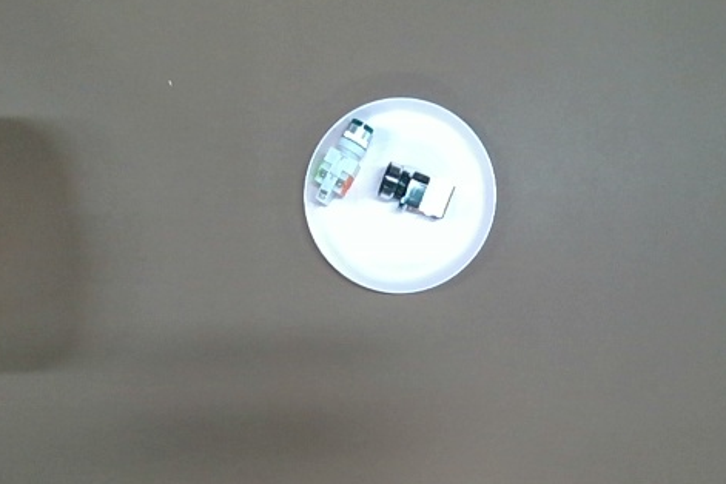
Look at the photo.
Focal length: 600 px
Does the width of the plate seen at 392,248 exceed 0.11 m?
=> yes
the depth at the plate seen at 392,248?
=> Depth: 59.5 cm.
